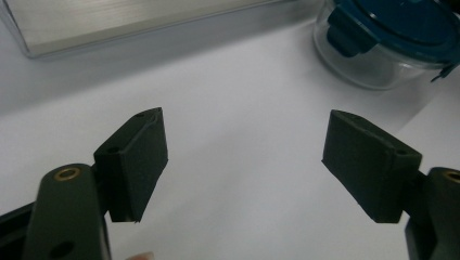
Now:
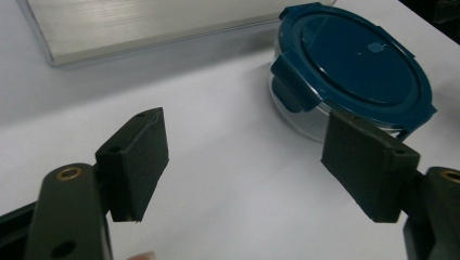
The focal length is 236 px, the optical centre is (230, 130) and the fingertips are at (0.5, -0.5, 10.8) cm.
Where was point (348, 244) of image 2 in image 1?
[354, 237]
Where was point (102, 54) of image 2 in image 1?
[83, 43]
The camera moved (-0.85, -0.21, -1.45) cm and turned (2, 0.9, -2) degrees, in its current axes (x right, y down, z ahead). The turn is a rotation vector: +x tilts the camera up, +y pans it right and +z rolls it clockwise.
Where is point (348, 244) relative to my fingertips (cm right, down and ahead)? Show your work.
Same point in image 1: (354, 237)
Lens distortion: small
With the camera's turn undone = (354, 237) rotated by (-2, -0.9, 2) degrees = (347, 250)
Disparity in y = 250 − 244 = 6 px, too small to triangulate
Estimated depth ≈ 18.9 cm
Right of the camera ≈ 9.6 cm
Down from the camera ≈ 9.2 cm
Offset = (right, down, depth) − fingertips = (9.6, 9.2, 18.9) − (0.5, -0.5, 10.8) = (9.1, 9.7, 8.1) cm
Between the fingers? no
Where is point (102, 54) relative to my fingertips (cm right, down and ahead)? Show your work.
Same point in image 1: (83, 43)
Lens distortion: small
With the camera's turn undone = (83, 43) rotated by (-2, -0.9, 2) degrees = (83, 46)
Disparity in x = 83 − 102 = -19 px
Pixels from centre = 83 − 230 = -147 px
Depth = (focal length × move right − pixels from centre × move ahead) ÷ disparity = (236 × (-0.85) − (-147) × (-1.45)) ÷ (-19) = (-200.6 − 213.15) ÷ (-19) = -413.75 ÷ (-19) = 21.8 cm
Right of the camera = (x − centre x) × depth ÷ focal length = (102 − 230) × 21.8 ÷ 236 = -11.8 cm
Down from the camera = (y − centre y) × depth ÷ focal length = (54 − 130) × 21.8 ÷ 236 = -7.0 cm
Offset = (right, down, depth) − fingertips = (-11.8, -7.0, 21.8) − (0.5, -0.5, 10.8) = (-12.3, -6.5, 11.0) cm
Between the fingers? no
